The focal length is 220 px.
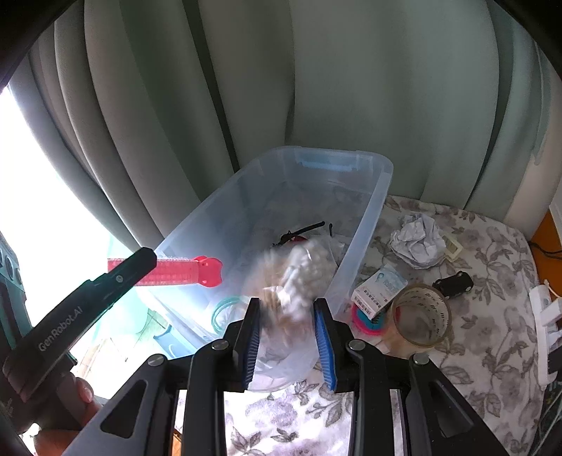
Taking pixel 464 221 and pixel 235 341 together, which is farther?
pixel 464 221

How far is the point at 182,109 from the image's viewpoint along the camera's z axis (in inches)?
9.97

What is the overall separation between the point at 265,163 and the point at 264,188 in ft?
0.135

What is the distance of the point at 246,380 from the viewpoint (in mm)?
68

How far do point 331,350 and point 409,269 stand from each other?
0.296 metres

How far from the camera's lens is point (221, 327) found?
24.8 cm

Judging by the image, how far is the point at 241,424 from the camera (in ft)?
0.688

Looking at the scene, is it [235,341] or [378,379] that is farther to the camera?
[235,341]

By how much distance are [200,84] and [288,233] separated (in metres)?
0.312

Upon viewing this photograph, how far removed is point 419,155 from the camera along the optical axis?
307 millimetres

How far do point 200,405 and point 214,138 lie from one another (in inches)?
14.87

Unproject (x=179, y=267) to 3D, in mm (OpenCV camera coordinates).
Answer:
(-89, 17, 166)

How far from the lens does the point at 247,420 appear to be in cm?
21.3

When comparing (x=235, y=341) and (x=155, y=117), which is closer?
(x=235, y=341)

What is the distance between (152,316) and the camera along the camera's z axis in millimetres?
944

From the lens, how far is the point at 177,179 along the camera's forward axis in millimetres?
257

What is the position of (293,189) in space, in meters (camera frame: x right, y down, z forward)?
(0.015, -0.101, 0.370)

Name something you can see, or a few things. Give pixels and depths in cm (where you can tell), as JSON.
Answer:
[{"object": "curtain", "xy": [351, 87], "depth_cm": 25.6}, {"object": "floral worktop", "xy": [491, 351]}]
